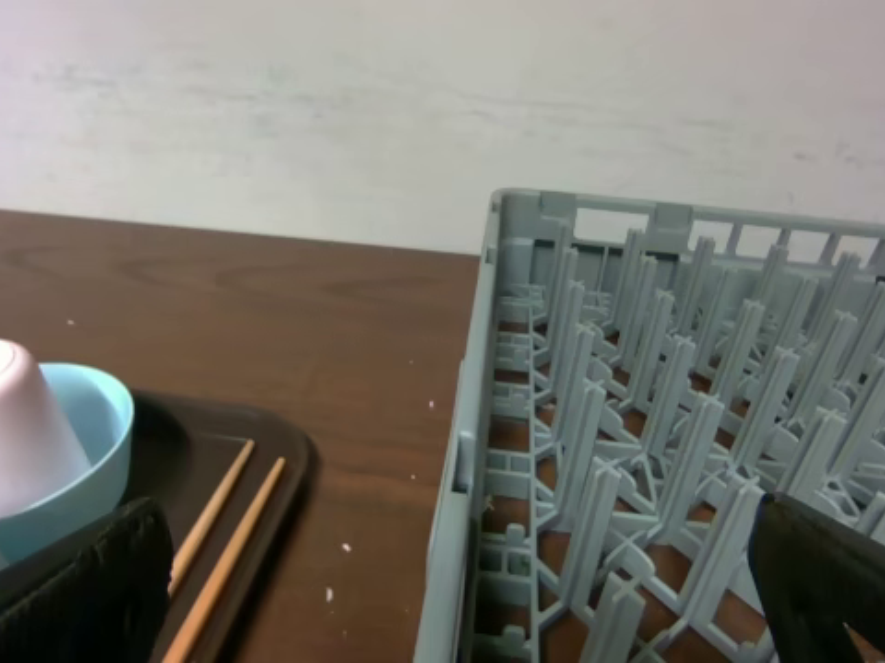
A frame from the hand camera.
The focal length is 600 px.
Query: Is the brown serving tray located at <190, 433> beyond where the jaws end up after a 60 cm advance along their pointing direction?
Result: Nope
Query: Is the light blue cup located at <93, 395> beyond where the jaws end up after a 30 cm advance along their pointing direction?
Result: Nope
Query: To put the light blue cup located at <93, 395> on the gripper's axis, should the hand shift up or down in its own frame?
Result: Down
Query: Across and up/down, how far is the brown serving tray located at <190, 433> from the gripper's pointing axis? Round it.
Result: 15 cm left and 13 cm down
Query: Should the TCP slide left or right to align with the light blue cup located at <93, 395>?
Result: Left
